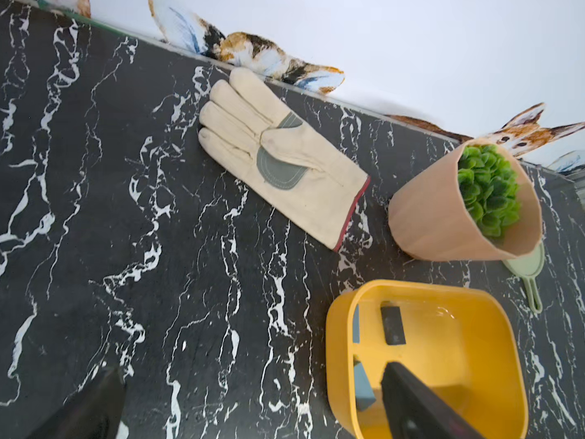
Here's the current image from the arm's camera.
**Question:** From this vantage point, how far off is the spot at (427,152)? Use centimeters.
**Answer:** Somewhere near 52 cm.

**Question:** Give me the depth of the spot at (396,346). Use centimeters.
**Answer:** Approximately 38 cm.

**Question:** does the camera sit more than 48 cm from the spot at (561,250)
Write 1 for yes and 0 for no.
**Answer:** 1

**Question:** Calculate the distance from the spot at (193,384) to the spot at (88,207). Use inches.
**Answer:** My estimate is 8 in.

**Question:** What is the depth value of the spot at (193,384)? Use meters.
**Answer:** 0.27 m or so.

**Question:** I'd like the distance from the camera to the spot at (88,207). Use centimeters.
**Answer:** Its depth is about 26 cm.

